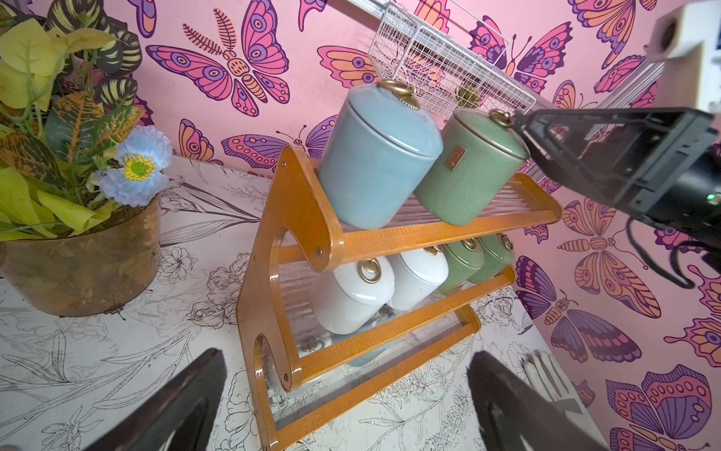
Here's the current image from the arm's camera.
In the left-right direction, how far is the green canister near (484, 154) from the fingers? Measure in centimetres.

11.5 right

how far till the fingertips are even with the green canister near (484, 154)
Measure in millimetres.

151

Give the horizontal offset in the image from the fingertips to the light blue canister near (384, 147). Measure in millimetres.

22 right

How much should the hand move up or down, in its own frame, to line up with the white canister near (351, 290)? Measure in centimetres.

7.3 down

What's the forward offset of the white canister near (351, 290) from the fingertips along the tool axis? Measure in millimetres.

122

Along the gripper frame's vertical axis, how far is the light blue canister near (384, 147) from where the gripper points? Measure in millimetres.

56 up

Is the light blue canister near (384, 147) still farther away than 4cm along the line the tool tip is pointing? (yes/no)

yes

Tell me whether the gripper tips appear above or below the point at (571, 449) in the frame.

above

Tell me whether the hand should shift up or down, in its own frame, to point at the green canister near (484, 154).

up

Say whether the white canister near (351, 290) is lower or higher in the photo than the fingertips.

higher

